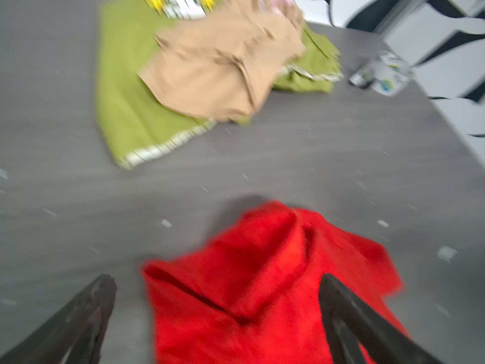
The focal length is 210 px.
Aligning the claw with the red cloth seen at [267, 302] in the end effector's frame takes 4.6 cm to the right and 8.1 cm down.
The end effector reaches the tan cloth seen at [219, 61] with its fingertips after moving 1.3 cm to the right, 8.1 cm up and 27.7 cm forward.
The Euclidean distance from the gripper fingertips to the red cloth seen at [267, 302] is 10.4 cm.
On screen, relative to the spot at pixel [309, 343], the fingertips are higher.
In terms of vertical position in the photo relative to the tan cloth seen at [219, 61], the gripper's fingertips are further down.
